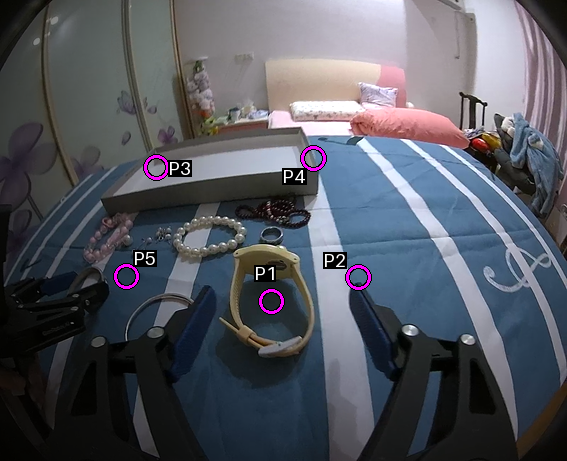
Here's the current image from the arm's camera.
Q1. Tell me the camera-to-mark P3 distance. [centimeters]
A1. 39.8 cm

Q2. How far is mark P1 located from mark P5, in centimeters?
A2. 15.6 cm

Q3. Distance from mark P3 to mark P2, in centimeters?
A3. 44.0 cm

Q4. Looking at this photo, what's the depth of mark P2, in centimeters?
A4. 16.8 cm

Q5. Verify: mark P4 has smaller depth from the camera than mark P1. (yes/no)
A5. no

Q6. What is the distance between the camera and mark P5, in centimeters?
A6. 18.1 cm

